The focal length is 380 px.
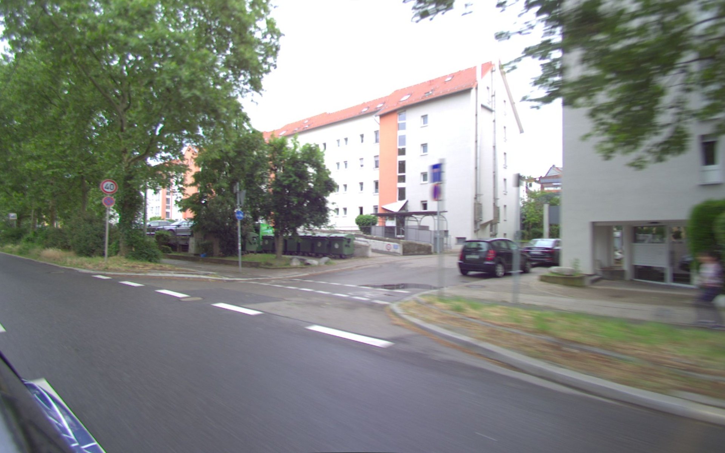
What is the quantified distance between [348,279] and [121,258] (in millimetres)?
10254

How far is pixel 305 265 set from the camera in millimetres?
19074

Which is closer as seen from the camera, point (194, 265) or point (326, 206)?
point (326, 206)

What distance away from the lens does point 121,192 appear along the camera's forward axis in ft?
63.9

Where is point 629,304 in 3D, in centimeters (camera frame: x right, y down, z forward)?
(637, 181, 881)

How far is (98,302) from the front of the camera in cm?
827

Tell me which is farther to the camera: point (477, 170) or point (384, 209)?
point (384, 209)

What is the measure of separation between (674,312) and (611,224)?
912 cm

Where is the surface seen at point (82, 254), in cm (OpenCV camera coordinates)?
(-1458, 150, 1998)

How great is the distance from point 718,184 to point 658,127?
606 cm

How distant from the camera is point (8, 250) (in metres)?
30.1

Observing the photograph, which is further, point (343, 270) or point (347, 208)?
point (347, 208)

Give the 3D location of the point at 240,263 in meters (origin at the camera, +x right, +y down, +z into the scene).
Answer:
(-6.16, 1.99, 19.99)

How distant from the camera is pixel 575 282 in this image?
1264 cm

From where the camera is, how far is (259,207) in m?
19.7

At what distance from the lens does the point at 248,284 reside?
496 inches

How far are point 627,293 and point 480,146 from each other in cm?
2400

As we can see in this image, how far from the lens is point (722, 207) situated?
931 cm

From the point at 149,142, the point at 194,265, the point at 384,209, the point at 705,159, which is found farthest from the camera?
the point at 384,209

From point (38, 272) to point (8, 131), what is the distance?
1665 centimetres

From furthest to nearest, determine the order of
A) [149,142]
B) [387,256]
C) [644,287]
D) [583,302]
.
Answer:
1. [387,256]
2. [149,142]
3. [644,287]
4. [583,302]

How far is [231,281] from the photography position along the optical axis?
14.0 meters

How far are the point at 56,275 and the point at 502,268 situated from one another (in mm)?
17322
